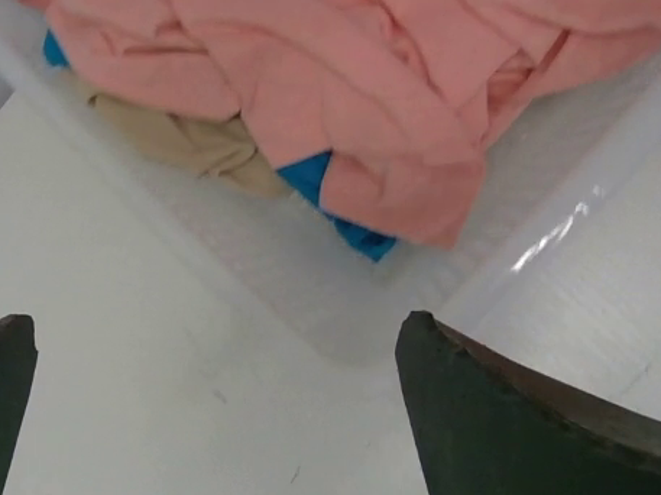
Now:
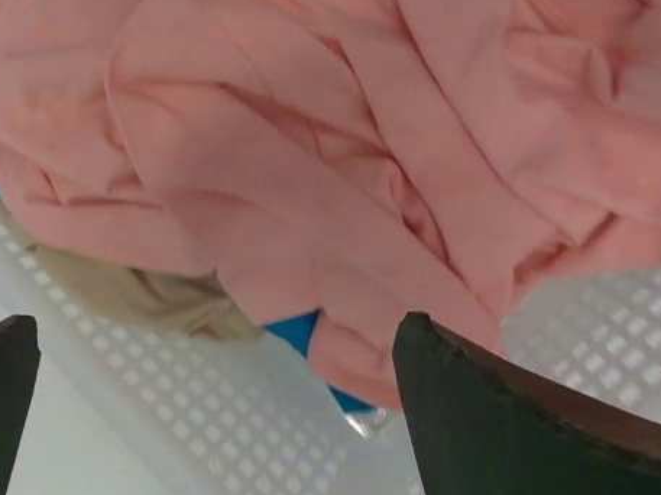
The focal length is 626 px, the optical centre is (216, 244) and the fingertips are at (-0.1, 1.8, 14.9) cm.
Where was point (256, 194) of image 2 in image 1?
[274, 30]
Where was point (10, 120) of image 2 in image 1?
out of view
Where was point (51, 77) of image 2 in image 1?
out of view
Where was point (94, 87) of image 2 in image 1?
out of view
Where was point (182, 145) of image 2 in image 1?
out of view
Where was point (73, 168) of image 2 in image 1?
[127, 20]
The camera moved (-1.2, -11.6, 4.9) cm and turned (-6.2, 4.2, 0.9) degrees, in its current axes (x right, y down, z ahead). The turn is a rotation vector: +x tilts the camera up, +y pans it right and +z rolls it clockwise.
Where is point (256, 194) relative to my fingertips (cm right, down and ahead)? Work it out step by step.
Same point in image 1: (274, 30)
Lens distortion: small
Without the rotation = (274, 30) rotated by (6.2, -4.2, -0.9) degrees = (225, -48)
Shift in y = -48 - 194 = -242 px
Pixels from centre = -48 - 244 = -292 px
Depth = (focal length × move down - pixels from centre × move ahead) / shift = (626 × (-11.6) - (-292) × 4.9) / (-242) = (-7261.6 - (-1430.8)) / (-242) = -5830.8 / (-242) = 24.1 cm
Right of the camera = (x - centre x) × depth / focal length = (256 - 216) × 24.1 / 626 = 1.5 cm
Down from the camera = (y - centre y) × depth / focal length = (194 - 244) × 24.1 / 626 = -1.9 cm
From the fingertips = (right, down, depth) - fingertips = (1.5, -1.9, 24.1) - (-0.1, 1.8, 14.9) = (1.6, -3.7, 9.2) cm
Between the fingers? no
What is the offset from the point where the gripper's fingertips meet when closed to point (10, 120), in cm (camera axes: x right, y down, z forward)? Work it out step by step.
Same point in image 1: out of view, so can't triangulate
Estimated depth ≈ 25.8 cm
Right of the camera = (x - centre x) × depth / focal length = (10 - 216) × 25.8 / 626 = -8.5 cm
Down from the camera = (y - centre y) × depth / focal length = (120 - 244) × 25.8 / 626 = -5.1 cm
From the fingertips = (right, down, depth) - fingertips = (-8.5, -5.1, 25.8) - (-0.1, 1.8, 14.9) = (-8.4, -6.9, 10.9) cm
Between the fingers? no
